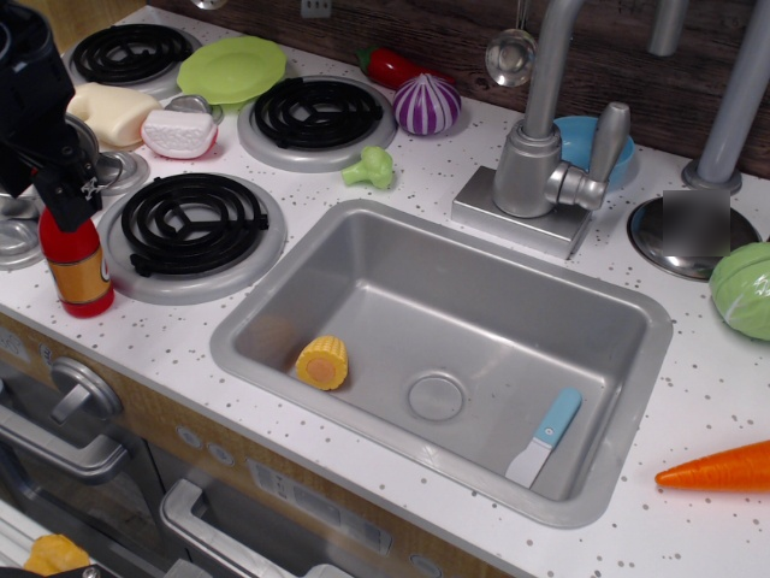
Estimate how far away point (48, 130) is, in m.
0.369
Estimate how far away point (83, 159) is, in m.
0.384
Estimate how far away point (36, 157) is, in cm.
38.3
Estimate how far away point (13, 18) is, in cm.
35.1
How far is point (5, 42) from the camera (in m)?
0.337
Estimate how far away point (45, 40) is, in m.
0.356
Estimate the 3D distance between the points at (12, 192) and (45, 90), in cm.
8.6
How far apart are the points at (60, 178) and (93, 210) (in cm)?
4.5
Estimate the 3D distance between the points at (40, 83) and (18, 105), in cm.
1.5
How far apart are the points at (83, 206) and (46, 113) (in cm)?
5.7
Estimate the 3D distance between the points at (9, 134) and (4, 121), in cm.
0.8
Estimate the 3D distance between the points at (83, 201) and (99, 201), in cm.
0.8
